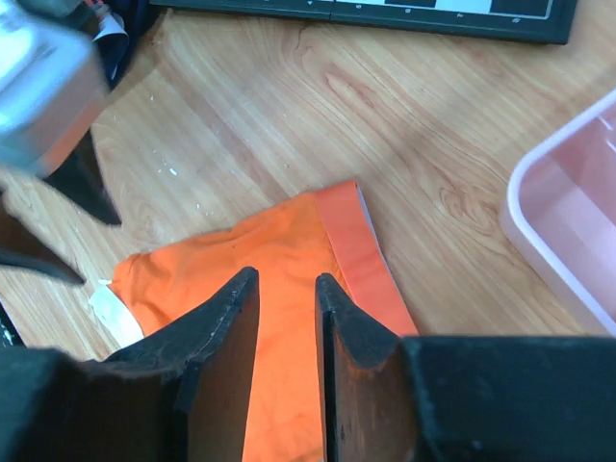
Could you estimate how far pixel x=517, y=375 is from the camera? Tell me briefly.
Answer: Close to 0.033 meters.
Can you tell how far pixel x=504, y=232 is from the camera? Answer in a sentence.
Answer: The depth is 0.272 meters.
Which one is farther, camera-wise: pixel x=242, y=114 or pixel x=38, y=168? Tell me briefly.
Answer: Pixel x=242, y=114, by depth.
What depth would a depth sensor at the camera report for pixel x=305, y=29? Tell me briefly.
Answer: Depth: 0.327 meters.
